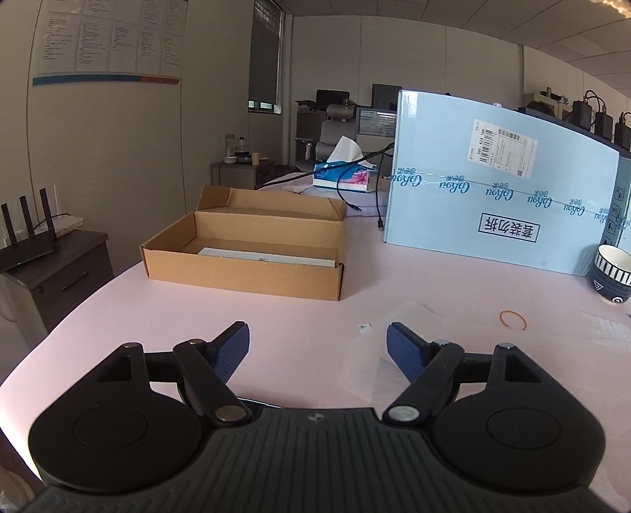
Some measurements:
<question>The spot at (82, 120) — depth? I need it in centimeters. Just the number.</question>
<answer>98.9</answer>
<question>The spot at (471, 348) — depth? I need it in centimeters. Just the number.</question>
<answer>28.4</answer>
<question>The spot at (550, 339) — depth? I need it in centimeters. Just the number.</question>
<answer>28.4</answer>
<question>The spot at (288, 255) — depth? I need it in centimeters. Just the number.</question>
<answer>47.5</answer>
